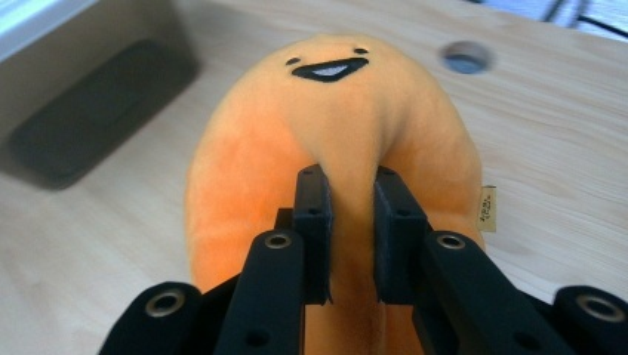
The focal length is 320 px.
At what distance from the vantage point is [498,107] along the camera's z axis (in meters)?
0.285

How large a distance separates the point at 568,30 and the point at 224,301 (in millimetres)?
415

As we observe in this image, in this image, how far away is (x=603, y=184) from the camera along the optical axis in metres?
0.240

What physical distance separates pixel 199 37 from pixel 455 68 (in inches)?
11.37

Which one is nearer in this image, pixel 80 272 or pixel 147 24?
pixel 80 272

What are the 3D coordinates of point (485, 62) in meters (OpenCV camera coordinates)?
(0.168, -0.112, 0.314)

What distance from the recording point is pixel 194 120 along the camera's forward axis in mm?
316

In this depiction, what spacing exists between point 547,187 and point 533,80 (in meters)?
0.113

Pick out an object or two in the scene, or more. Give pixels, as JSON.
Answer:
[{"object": "fabric tag", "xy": [488, 207]}]

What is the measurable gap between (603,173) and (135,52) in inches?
18.76

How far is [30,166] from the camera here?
1.021 ft

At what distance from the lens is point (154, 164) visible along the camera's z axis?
11.59 inches

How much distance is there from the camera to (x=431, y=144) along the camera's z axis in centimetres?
12.9

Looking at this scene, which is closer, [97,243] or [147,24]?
[97,243]

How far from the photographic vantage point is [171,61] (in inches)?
14.37

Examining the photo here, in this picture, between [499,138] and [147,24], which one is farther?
[147,24]

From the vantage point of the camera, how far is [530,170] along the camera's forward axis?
0.824ft

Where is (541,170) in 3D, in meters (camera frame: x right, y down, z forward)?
(0.178, -0.005, 0.250)
